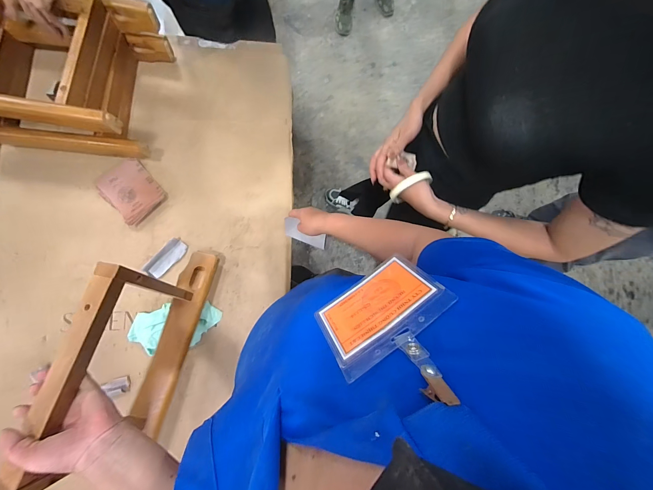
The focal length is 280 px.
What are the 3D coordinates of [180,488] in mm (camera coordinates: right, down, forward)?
(-127, 212, 246)

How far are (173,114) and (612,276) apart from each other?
2.212m

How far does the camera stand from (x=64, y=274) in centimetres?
73.2

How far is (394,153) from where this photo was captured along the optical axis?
55.2cm

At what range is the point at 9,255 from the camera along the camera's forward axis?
72.4cm

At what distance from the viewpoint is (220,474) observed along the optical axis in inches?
9.47

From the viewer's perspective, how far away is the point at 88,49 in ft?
2.098

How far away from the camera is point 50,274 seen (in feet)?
2.397

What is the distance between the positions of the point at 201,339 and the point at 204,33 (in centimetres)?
87.8

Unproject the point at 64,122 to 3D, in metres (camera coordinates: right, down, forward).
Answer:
(-0.559, -0.260, 0.600)

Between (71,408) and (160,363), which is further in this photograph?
(160,363)

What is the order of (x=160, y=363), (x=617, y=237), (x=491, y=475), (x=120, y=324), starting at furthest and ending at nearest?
(x=120, y=324) > (x=160, y=363) > (x=617, y=237) > (x=491, y=475)

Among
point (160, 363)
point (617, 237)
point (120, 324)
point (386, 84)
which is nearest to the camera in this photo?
point (617, 237)

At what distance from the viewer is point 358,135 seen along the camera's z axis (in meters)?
1.565

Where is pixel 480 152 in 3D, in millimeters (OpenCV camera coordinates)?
(230, -137, 420)

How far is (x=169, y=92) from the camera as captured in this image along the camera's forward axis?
2.638 ft

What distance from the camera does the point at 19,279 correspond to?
72.4cm

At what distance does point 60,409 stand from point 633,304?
2289 millimetres

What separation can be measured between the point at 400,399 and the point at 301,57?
70.32 inches

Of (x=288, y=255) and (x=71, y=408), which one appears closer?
(x=71, y=408)

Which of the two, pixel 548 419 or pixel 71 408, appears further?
pixel 71 408

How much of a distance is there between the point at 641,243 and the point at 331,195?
1181 millimetres

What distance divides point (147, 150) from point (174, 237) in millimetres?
227
